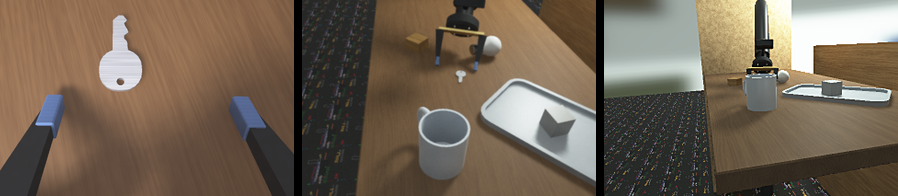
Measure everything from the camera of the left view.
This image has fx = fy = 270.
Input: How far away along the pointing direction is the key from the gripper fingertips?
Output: To be level with the key, the gripper must still advance 2 centimetres.
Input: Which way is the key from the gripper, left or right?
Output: With the gripper as reference, the key sits to the left.
